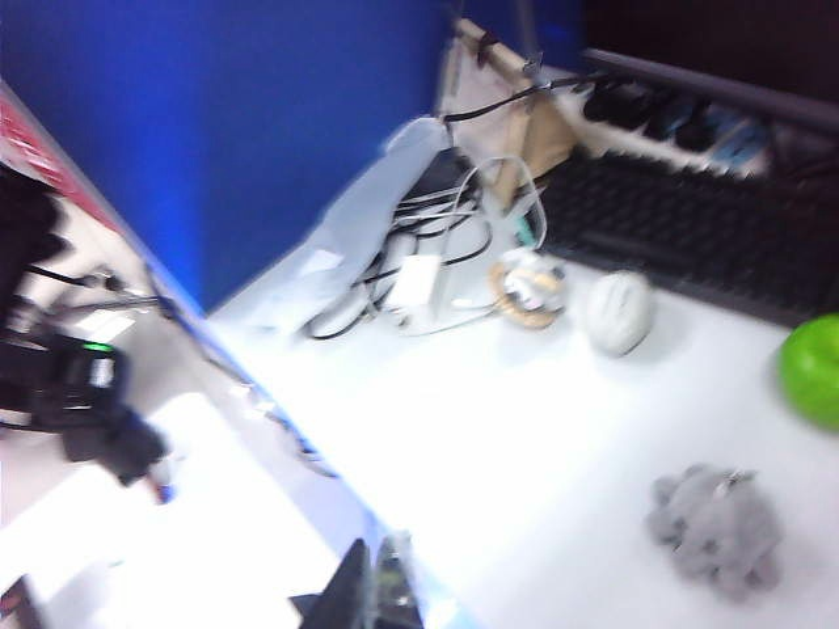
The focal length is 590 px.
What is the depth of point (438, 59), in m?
0.768
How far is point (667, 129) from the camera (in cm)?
64.0
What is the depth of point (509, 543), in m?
0.450
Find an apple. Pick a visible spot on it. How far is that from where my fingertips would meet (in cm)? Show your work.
Where the fingertips would meet: at (371, 544), depth ≈ 9.6 cm
Apple: at (810, 347), depth ≈ 41.3 cm
Forward = object depth − fingertip depth = 41.3 − 9.6 = 31.7 cm
Right of the fingertips ≈ 27.3 cm
Down from the fingertips ≈ -1.3 cm
Distance = √(forward² + right² + down²) = √(31.7² + 27.3² + (-1.3)²) = 41.9 cm
